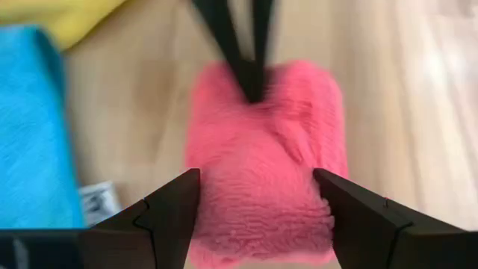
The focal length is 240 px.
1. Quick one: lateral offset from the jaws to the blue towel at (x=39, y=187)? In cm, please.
11.6 left
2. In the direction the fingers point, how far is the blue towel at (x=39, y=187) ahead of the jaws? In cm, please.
1.3
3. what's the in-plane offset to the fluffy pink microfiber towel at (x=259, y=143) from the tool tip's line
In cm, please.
0.2 left, 1.6 up
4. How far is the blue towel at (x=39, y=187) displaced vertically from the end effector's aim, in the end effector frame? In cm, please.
1.4 down
